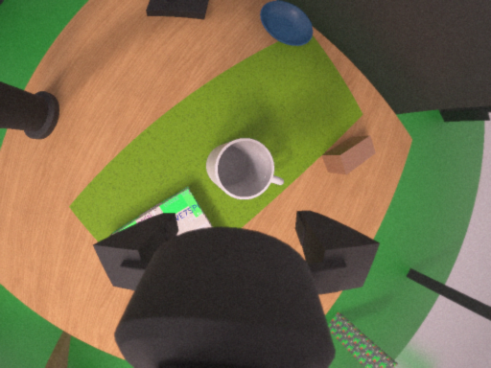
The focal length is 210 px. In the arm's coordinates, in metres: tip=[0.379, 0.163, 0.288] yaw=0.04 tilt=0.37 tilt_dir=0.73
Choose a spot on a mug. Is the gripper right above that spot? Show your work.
Mug: pixel (242, 168)
Spot straight below the gripper: (205, 183)
Gap right in the picture ≈ 0.064 m
Gap up in the picture ≈ 0.022 m
Picture right, in the arm's axes = (cos(yaw), sin(yaw)) = (cos(0.04), sin(0.04)) = (0.999, 0.040)
Picture up, in the arm's axes = (-sin(yaw), cos(yaw)) = (-0.040, 0.999)
Move = gap right * picture right + gap up * picture up = 0.064 * (0.999, 0.040) + 0.022 * (-0.040, 0.999) = (0.063, 0.025) m
New position = tip + move = (0.379, 0.163) + (0.063, 0.025) = (0.442, 0.188) m
Length of the move = sqrt(0.063^2 + 0.025^2) = 0.068 m
Lined up (within 0.02 m)? 0.068 >= 0.02, so no
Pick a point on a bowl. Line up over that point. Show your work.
Bowl: pixel (286, 23)
Spot straight below the gripper: (205, 183)
Gap right in the picture ≈ 0.170 m
Gap up in the picture ≈ 0.333 m
Picture right, in the arm's axes = (cos(yaw), sin(yaw)) = (cos(0.04), sin(0.04)) = (0.999, 0.040)
Picture up, in the arm's axes = (-sin(yaw), cos(yaw)) = (-0.040, 0.999)
Move = gap right * picture right + gap up * picture up = 0.170 * (0.999, 0.040) + 0.333 * (-0.040, 0.999) = (0.157, 0.339) m
New position = tip + move = (0.379, 0.163) + (0.157, 0.339) = (0.536, 0.502) m
Length of the move = sqrt(0.157^2 + 0.339^2) = 0.374 m
Lined up before moving (within 0.02 m)? 0.374 >= 0.02, so no
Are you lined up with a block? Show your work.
Block: pixel (349, 154)
Spot straight below the gripper: (205, 183)
Gap right in the picture ≈ 0.263 m
Gap up in the picture ≈ 0.045 m
Picture right, in the arm's axes = (cos(yaw), sin(yaw)) = (cos(0.04), sin(0.04)) = (0.999, 0.040)
Picture up, in the arm's axes = (-sin(yaw), cos(yaw)) = (-0.040, 0.999)
Move = gap right * picture right + gap up * picture up = 0.263 * (0.999, 0.040) + 0.045 * (-0.040, 0.999) = (0.261, 0.055) m
New position = tip + move = (0.379, 0.163) + (0.261, 0.055) = (0.640, 0.218) m
Length of the move = sqrt(0.261^2 + 0.055^2) = 0.267 m
Lined up (within 0.02 m)? 0.267 >= 0.02, so no
